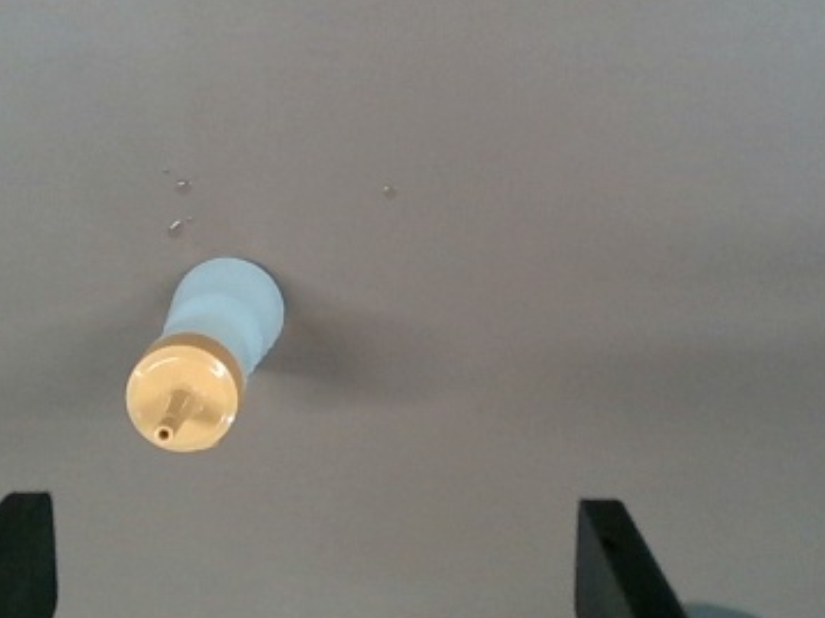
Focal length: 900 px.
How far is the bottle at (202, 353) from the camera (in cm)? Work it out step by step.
Real span ~ 4.7 cm
Edge pixels: (163, 332), (248, 379)
Span in pixels = sqrt((248 - 163)**2 + (379 - 332)**2) = 97 px
Depth = focal length * real span / span in pixels = 900 * 4.7 / 97 = 43.6 cm
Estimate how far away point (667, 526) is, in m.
0.595
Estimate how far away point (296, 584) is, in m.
0.605
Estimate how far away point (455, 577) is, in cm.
60.3
